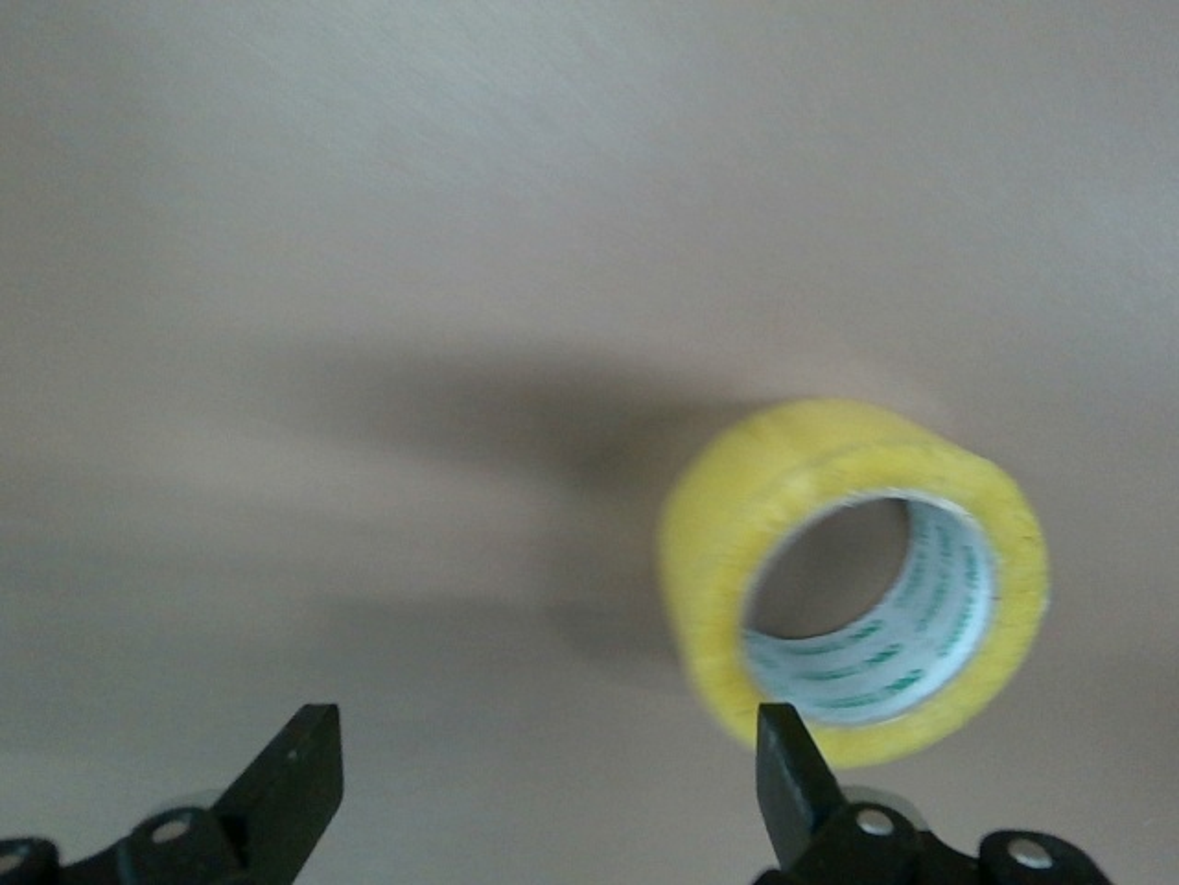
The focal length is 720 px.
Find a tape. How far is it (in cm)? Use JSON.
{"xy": [857, 578], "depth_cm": 25.7}
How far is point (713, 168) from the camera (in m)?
0.209
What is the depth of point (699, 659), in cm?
20.8
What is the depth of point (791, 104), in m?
0.205
